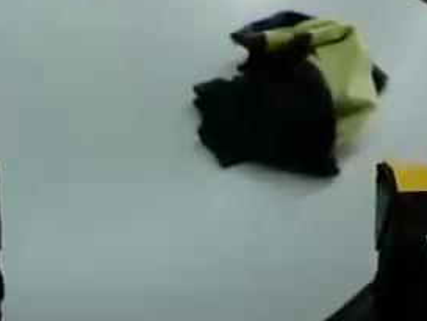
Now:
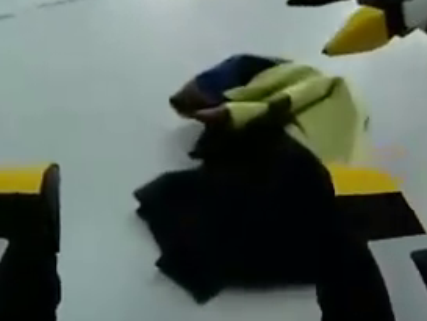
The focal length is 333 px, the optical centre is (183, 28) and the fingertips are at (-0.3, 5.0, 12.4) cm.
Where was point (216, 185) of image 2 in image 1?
[252, 88]
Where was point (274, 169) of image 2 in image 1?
[292, 80]
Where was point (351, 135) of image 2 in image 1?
[353, 68]
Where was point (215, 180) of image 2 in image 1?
[251, 85]
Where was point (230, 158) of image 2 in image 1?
[264, 71]
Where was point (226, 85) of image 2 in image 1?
[270, 26]
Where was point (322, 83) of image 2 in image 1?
[337, 30]
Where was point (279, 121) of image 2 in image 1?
[301, 51]
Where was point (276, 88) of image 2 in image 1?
[303, 28]
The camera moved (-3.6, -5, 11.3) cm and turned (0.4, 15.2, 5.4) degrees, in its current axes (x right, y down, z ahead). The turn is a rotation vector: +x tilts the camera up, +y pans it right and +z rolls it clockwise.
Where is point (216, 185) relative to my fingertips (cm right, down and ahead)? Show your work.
Match in image 1: (252, 88)
Lens distortion: too large to triangulate
Depth by eye ≈ 21.1 cm
Right of the camera ≈ 2.3 cm
Down from the camera ≈ 10.8 cm
Offset = (right, down, depth) - fingertips = (2.3, 10.8, 21.1) - (-0.3, 5.0, 12.4) = (2.6, 5.8, 8.7) cm
Between the fingers? no
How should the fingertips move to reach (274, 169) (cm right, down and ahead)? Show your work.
Match in image 1: (292, 80)
Lens distortion: too large to triangulate
Depth by eye ≈ 20.4 cm
Right of the camera ≈ 6.1 cm
Down from the camera ≈ 9.5 cm
Offset = (right, down, depth) - fingertips = (6.1, 9.5, 20.4) - (-0.3, 5.0, 12.4) = (6.4, 4.5, 8.0) cm
Between the fingers? no
